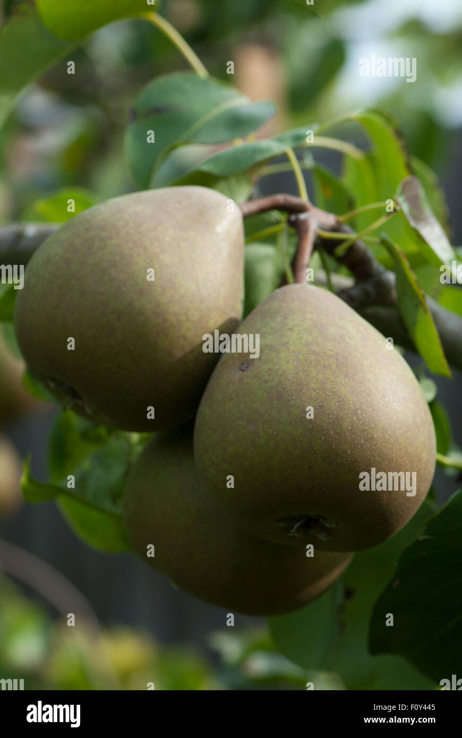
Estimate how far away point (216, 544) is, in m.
0.62
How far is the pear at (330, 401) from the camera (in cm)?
57.4
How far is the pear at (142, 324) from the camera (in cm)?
59.7
